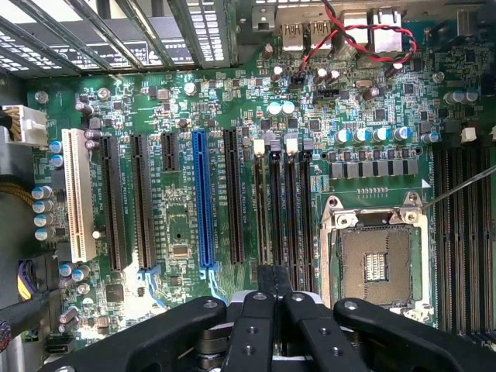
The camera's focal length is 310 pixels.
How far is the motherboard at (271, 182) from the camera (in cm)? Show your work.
Physical size ≈ 27.1 cm
Edge pixels: (46, 196), (438, 173)
Size in pixels = √((438 - 46)² + (196 - 173)²) = 393 px
Depth = focal length · physical size / size in pixels = 310 · 27.1 / 393 = 21.4 cm
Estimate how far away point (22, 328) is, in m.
0.147
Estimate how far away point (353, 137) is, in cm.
20.9
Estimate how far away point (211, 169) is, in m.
0.210
